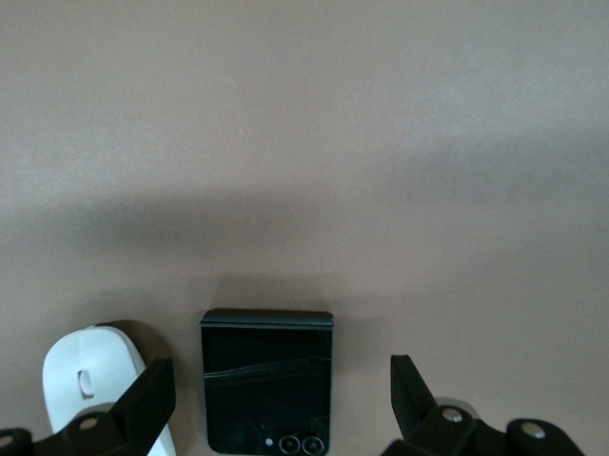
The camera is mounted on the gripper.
Point [590, 107] sits 7 inches from the camera.
Point [424, 331] sits 8 inches from the camera.
The black glossy phone seen at [267, 380] sits 8 inches from the camera.
Point [87, 18] sits 7 inches from the camera.
Point [18, 280] sits 8 inches from the camera.
Point [456, 276] sits 8 inches from the camera.
